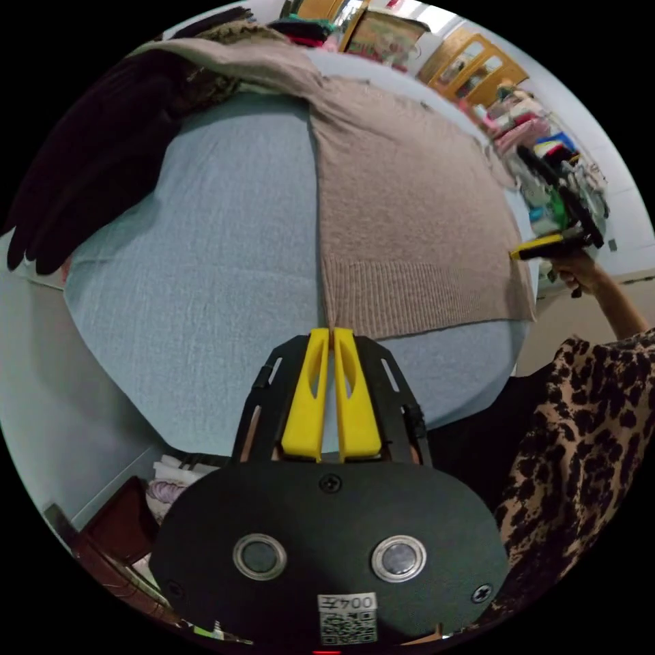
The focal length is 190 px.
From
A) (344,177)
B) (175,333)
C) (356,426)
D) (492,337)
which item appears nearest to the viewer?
(356,426)

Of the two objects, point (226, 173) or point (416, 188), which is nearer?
point (226, 173)

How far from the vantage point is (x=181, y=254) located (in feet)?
0.480

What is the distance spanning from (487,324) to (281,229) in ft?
1.025

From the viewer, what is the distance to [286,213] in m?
0.172

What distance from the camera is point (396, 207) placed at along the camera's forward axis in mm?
202

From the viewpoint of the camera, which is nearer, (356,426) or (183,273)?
(356,426)

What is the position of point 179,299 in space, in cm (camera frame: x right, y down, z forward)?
(-13.9, -3.1, 14.6)

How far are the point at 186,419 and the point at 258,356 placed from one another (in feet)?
0.326

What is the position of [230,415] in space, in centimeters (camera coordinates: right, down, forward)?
(-9.1, 7.6, 15.5)

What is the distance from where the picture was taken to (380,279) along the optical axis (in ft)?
0.630

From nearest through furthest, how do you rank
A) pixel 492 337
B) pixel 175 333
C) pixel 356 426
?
pixel 356 426 → pixel 175 333 → pixel 492 337

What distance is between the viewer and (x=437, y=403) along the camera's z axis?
8.21 inches

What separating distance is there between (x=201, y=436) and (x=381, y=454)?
0.579 ft

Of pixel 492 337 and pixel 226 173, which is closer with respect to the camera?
pixel 226 173

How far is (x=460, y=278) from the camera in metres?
0.222

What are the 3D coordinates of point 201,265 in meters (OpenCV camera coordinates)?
(-0.120, -0.064, 0.152)

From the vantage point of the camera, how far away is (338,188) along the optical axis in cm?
18.4

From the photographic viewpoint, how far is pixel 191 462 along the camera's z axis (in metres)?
0.147

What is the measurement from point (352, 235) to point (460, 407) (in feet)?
0.870

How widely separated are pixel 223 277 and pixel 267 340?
2.82 inches

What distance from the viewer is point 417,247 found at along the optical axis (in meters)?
0.206

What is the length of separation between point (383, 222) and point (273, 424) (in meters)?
0.225
